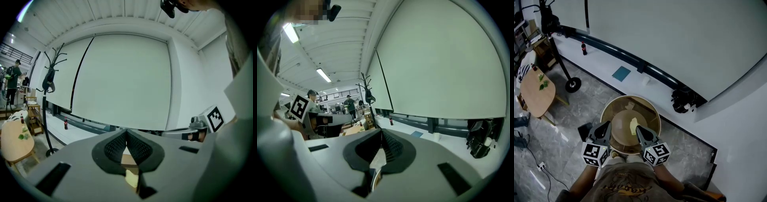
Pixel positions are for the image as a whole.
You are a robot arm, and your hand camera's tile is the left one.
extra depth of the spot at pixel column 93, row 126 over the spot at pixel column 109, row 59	270 mm
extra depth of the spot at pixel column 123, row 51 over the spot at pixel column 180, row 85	192 mm
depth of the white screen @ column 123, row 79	896 mm
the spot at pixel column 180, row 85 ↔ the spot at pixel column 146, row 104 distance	624 mm
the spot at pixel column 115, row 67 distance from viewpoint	902 mm
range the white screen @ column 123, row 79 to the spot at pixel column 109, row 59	449 mm
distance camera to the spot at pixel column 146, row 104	884 mm
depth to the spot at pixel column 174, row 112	775 mm
